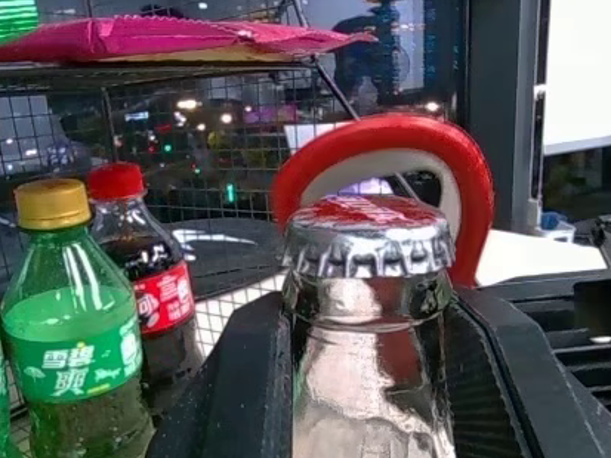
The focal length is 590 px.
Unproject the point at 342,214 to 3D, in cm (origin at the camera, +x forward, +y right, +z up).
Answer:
(9.6, 0.6, 0.2)

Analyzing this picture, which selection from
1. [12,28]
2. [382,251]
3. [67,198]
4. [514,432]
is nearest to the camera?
[514,432]

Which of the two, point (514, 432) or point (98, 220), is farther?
point (98, 220)

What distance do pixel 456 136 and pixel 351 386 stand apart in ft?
0.162

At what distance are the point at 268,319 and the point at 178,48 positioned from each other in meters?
0.136

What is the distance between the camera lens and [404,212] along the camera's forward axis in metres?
0.097

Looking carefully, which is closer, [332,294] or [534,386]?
[534,386]

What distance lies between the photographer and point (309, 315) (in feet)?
0.313

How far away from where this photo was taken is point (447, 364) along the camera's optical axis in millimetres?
98

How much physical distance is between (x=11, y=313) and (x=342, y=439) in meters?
0.216

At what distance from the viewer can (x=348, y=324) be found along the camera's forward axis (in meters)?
0.093

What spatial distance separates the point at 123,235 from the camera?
32.6 cm

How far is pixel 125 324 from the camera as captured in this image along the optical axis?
0.280m

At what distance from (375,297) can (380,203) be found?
20 millimetres

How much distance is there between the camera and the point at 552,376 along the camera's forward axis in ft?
0.233

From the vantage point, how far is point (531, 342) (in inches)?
3.16

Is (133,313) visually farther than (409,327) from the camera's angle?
Yes

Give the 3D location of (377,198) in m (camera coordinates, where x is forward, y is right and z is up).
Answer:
(0.106, 0.013, 0.005)

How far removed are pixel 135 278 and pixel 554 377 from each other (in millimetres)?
279

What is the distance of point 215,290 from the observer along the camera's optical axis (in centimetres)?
54.8

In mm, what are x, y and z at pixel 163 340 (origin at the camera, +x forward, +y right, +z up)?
(337, -82, -65)

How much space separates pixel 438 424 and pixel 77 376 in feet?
0.697

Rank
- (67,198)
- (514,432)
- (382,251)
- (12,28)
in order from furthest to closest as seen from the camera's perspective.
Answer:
(67,198) > (12,28) > (382,251) > (514,432)
